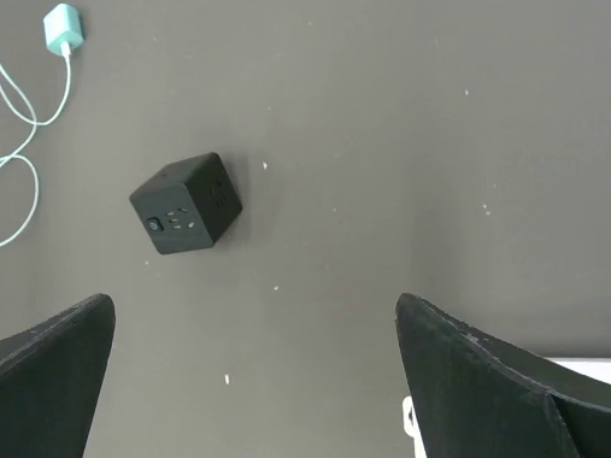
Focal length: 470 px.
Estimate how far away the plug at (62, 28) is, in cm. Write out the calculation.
Real span ≈ 5.8 cm
Edge pixels: (58, 5), (67, 54)
Span in pixels = √((67 - 58)² + (54 - 5)²) = 50 px
Distance = focal length × real span / span in pixels = 470 × 5.8 / 50 = 54.5 cm
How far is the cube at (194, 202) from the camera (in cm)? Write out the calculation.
Real span ≈ 8.0 cm
Edge pixels: (146, 227), (232, 184)
Span in pixels = √((232 - 146)² + (227 - 184)²) = 96 px
Distance = focal length × real span / span in pixels = 470 × 8.0 / 96 = 39.2 cm
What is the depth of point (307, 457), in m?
0.356
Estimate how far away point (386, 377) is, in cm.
33.5
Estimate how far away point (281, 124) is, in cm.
41.1
